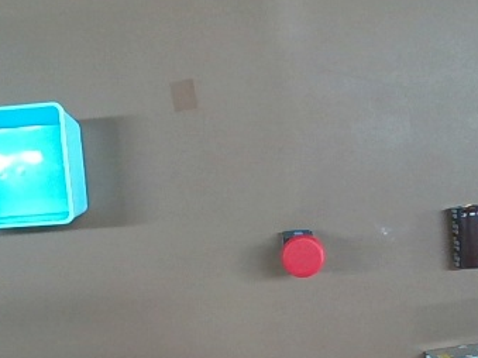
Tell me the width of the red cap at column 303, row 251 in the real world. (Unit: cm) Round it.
It's about 4 cm across.

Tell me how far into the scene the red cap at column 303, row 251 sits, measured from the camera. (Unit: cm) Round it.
It's roughly 49 cm from the lens.

